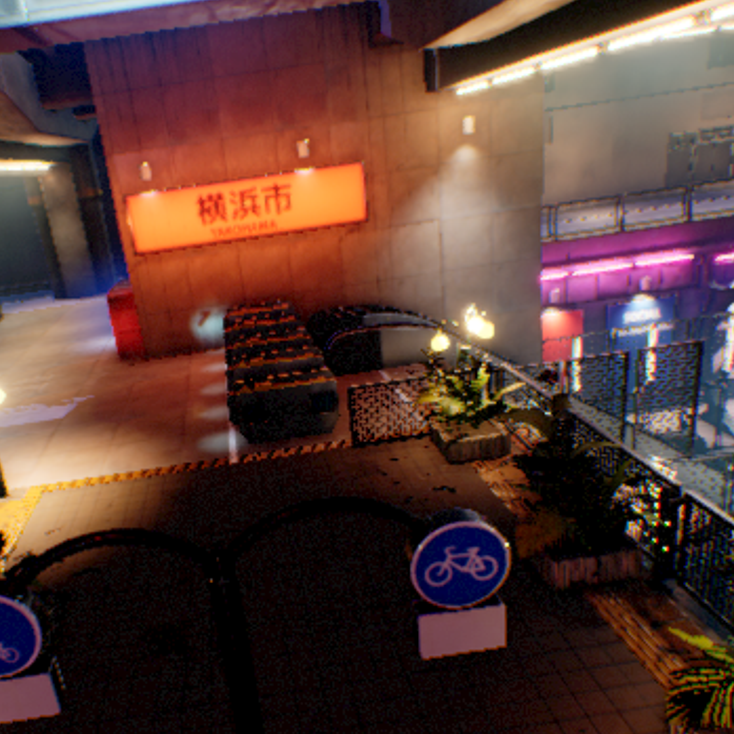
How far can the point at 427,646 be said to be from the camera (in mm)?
3903

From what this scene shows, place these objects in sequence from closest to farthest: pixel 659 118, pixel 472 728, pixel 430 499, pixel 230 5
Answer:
pixel 472 728 → pixel 430 499 → pixel 230 5 → pixel 659 118

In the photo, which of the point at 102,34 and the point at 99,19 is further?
the point at 102,34

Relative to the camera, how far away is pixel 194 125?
18.4 meters

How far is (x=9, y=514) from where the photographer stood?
10.7 m

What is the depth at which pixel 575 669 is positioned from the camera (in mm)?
6985

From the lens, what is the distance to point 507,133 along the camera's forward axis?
2040cm

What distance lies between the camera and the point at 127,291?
19608 mm

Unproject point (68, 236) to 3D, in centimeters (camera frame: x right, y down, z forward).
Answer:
(-1426, -617, 3053)

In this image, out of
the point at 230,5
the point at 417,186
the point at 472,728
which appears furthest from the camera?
the point at 417,186

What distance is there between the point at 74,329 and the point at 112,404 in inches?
421

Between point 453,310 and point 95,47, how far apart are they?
12447mm

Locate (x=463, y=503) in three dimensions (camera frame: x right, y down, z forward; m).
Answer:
(1.36, 2.08, 10.30)

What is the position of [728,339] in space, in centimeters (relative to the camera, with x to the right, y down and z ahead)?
(1128, -74, 2395)

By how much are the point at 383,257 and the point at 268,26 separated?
692 centimetres

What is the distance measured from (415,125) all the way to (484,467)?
11836 millimetres

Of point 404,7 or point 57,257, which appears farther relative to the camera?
point 57,257

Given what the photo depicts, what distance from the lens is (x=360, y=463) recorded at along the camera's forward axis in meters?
11.8

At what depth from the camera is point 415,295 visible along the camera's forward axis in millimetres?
21116

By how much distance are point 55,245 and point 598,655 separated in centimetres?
3026

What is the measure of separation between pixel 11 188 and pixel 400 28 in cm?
3281

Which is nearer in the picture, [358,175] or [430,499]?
[430,499]

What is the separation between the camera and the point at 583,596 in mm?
8098
